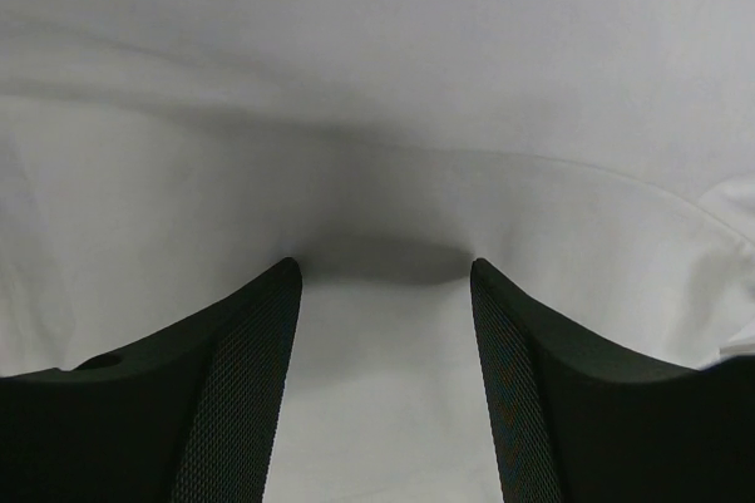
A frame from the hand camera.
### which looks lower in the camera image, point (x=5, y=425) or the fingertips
Point (x=5, y=425)

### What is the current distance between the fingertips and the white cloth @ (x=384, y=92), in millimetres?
About 52 millimeters

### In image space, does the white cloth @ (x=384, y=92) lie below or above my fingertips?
Above

